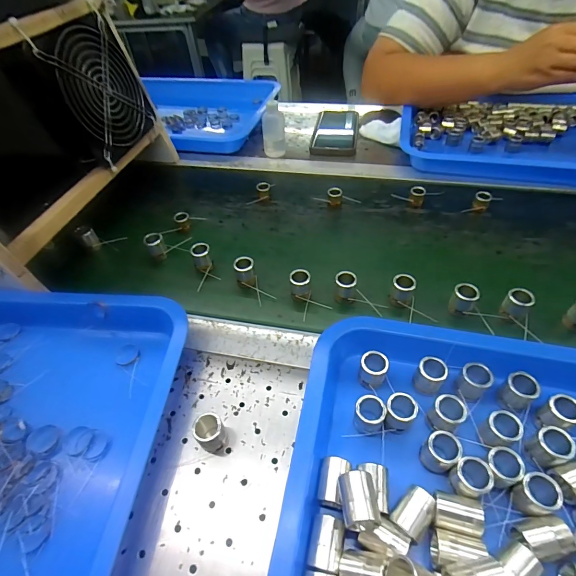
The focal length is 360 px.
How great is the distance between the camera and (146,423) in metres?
0.273

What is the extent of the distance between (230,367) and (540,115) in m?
0.673

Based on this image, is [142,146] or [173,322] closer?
[173,322]

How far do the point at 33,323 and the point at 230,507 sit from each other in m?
0.274

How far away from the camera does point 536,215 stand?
19.01 inches

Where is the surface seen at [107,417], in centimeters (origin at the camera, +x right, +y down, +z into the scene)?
(-15.7, 11.3, 30.9)

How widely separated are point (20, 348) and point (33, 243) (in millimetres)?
109

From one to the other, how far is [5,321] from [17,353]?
0.043m

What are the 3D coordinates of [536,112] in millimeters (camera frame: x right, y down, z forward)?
(433, -306, 628)

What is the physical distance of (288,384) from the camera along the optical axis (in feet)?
1.077

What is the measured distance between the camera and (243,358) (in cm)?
34.9

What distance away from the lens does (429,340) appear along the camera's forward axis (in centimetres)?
31.9

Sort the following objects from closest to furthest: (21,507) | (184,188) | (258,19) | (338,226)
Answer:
1. (21,507)
2. (338,226)
3. (184,188)
4. (258,19)

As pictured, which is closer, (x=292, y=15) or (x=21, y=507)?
(x=21, y=507)

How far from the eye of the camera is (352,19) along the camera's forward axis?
2.067 metres

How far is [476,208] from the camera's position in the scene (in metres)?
0.487

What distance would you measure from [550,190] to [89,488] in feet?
2.118

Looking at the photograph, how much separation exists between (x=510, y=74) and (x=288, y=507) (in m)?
0.634

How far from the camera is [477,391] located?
0.980 ft

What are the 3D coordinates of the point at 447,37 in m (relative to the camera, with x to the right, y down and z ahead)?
(0.282, -0.443, 0.636)

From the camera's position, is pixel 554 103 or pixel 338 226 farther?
pixel 554 103

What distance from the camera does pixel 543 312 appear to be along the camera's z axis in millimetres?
372

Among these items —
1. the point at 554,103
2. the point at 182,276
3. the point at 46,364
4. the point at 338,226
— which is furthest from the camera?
the point at 554,103
